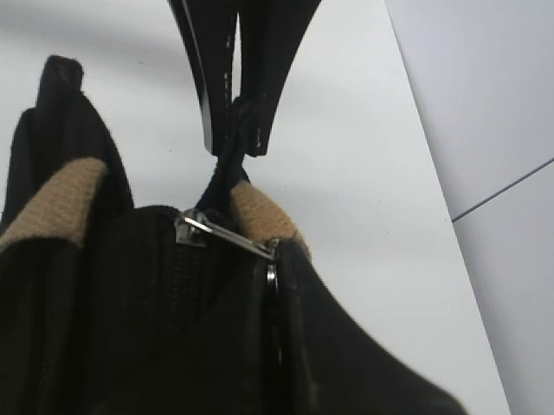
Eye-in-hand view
> What's the z-distance of the spot at pixel <442, 166> from the camera? Measure in inches. Leave out the unit.
19.2
> Estimate the camera's range to the spot at pixel <51, 41>. Measure in inches. Leave out the unit.
14.4
> How far does the spot at pixel <295, 125> lie from the point of view of this shot? Measure in inches. Leave out the unit.
16.6
> Please report the distance between the lens and the spot at pixel <461, 393>. Measure in inches. Leave out the unit.
13.3
> How far is the spot at pixel <181, 77> from where the picture was taken? Measure in inches. Leave out the unit.
15.7
